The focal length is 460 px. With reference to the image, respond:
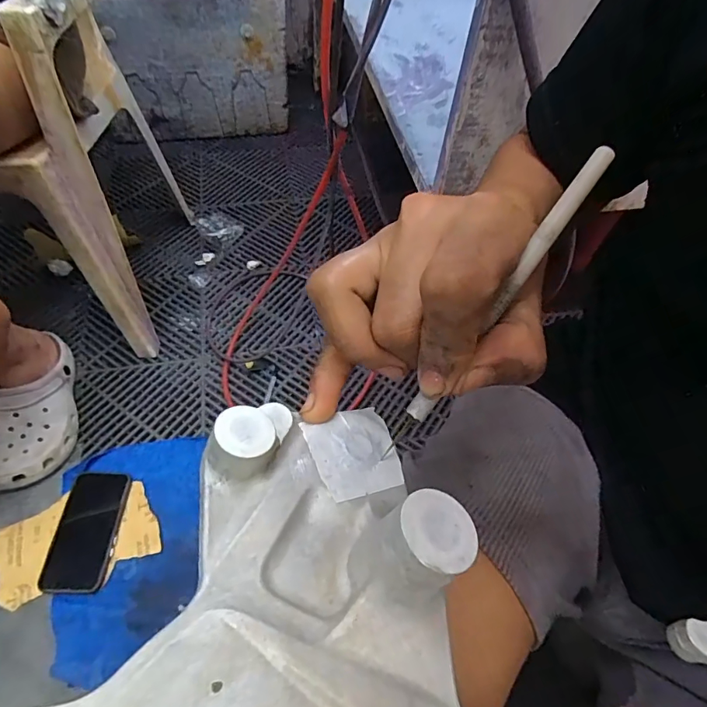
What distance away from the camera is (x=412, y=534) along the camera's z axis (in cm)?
12.0

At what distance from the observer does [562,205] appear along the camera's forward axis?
16.2 cm

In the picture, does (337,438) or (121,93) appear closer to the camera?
(337,438)

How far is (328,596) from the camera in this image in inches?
5.40

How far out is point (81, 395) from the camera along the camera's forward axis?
0.719 m

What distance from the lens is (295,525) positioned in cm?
14.7

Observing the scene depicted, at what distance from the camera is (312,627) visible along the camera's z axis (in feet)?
0.414

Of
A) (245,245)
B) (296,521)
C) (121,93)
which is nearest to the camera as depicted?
(296,521)

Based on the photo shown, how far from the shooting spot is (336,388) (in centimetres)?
17.7

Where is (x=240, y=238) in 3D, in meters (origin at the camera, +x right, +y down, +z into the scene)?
(-0.230, -0.233, 0.927)

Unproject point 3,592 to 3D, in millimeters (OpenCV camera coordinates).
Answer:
(-426, 291, 554)

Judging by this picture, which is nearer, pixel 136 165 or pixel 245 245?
pixel 245 245

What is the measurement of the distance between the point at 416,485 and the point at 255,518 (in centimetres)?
14.4

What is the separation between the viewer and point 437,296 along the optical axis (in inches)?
5.43

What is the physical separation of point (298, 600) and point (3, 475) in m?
0.654

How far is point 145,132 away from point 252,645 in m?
0.836

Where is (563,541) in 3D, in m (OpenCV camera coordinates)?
(0.125, 0.112, 0.270)

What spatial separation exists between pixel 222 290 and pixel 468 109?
0.575m

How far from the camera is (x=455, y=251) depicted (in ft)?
0.465

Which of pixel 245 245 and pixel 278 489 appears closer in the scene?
pixel 278 489

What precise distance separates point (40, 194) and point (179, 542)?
1.540 feet

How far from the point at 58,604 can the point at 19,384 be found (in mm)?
304

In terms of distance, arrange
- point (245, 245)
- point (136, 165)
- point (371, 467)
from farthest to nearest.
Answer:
point (136, 165), point (245, 245), point (371, 467)
